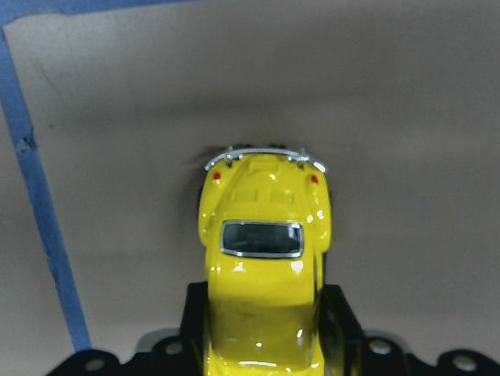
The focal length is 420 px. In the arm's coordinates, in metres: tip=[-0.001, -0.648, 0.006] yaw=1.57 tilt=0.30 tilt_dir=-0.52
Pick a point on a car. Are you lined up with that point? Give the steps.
Car: pixel (261, 238)
Where the gripper would land: (262, 309)
Gap right in the image ≈ 0.000 m
Gap up in the image ≈ 0.039 m
Image right, in the arm's axes = (cos(yaw), sin(yaw)) = (cos(1.57), sin(1.57)) = (0.001, 1.000)
Image up, in the arm's axes = (-sin(yaw), cos(yaw)) = (-1.000, 0.001)
Move = gap right × image right + gap up × image up = 0.000 × (0.001, 1.000) + 0.039 × (-1.000, 0.001) = (-0.039, 0.000) m
Goal = tip + move = (-0.001, -0.648) + (-0.039, 0.000) = (-0.040, -0.648) m
Length of the move = √((-0.039)² + 0.000²) = 0.039 m
Lined up (within 0.02 m)? 0.039 ≥ 0.02, so no
